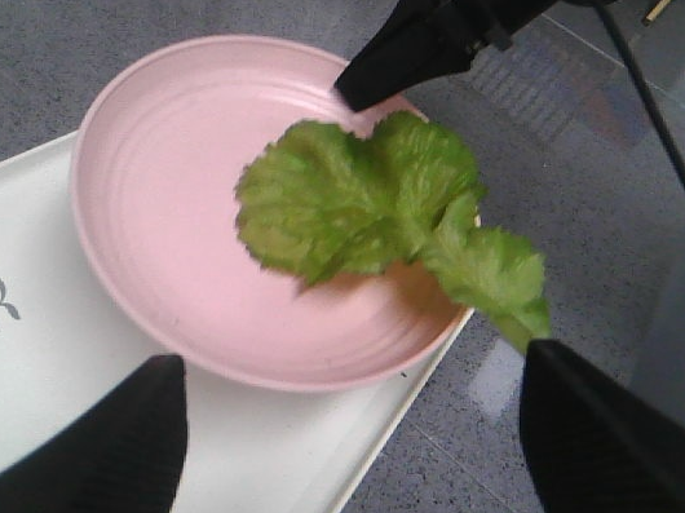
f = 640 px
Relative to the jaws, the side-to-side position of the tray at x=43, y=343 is fifteen centimetres left.
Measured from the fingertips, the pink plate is twenty-five centimetres away.
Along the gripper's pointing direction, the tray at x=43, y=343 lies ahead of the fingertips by eighteen centimetres.
